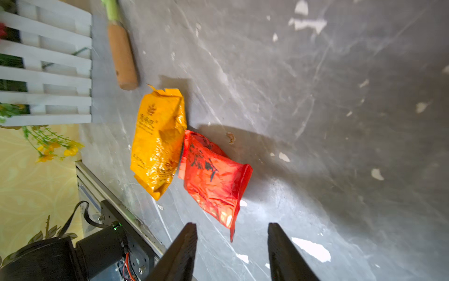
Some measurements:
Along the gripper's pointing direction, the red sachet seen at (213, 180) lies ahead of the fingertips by 3.6 cm.
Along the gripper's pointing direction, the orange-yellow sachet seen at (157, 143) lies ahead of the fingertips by 7.7 cm.
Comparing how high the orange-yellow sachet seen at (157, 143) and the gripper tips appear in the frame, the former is higher.
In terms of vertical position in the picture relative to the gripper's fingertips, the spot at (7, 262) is further down.
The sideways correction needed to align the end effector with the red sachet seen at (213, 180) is 1.3 cm left.
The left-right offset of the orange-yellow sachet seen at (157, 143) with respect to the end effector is 7.3 cm left.
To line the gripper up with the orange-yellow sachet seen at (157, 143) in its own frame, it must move 1.5 cm up.
